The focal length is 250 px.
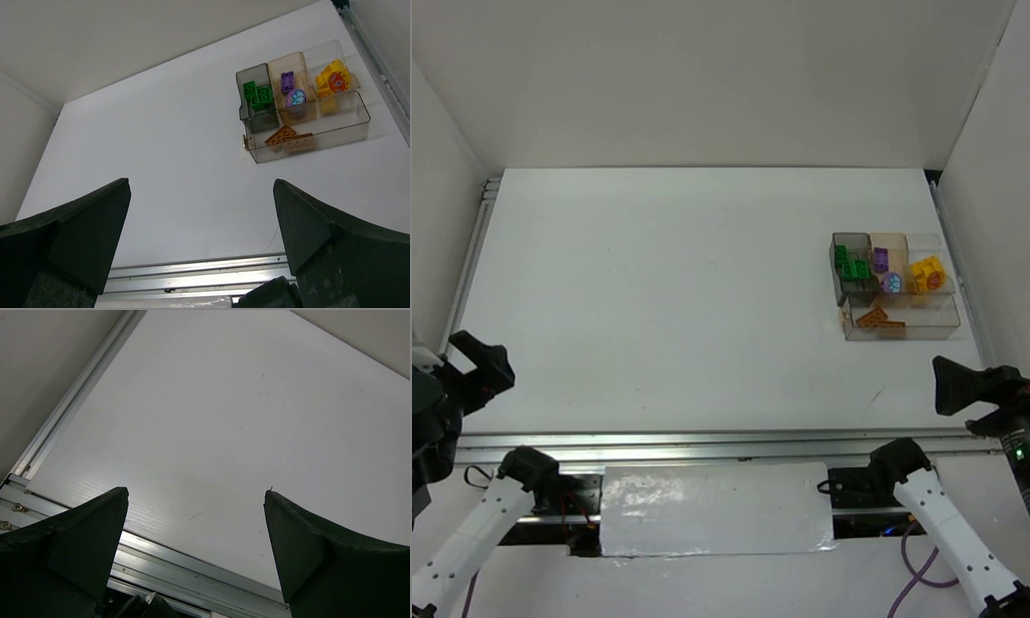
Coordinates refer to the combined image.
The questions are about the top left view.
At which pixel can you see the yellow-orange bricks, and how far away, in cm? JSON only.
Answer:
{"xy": [334, 77], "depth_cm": 51.2}

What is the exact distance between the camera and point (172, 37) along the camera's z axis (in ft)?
2.808

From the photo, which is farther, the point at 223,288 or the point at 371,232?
the point at 223,288

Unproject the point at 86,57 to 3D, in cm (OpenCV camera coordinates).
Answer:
(-45.4, -34.7, 91.4)

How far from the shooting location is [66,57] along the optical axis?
914mm

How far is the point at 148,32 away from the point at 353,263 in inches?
36.06

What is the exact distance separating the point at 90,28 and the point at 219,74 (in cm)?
46.1

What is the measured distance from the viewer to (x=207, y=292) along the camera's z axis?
46.9cm

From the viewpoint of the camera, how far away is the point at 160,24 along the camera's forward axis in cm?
81.4

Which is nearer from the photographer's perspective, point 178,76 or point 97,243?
point 97,243

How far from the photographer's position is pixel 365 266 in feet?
0.199

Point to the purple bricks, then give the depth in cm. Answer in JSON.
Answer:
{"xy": [289, 81], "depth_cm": 60.5}

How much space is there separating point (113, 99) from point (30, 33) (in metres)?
0.328

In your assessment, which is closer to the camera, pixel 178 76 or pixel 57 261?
pixel 57 261

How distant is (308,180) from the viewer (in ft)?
1.611

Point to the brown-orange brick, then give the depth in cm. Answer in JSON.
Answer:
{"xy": [285, 134], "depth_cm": 55.5}

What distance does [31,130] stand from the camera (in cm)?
101.0

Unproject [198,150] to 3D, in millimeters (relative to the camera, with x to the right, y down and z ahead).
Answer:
(-32, -4, 646)

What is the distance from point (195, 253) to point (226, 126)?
1.026ft

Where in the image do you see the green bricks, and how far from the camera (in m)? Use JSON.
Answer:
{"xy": [259, 95], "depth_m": 0.602}

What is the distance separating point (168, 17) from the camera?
797 mm
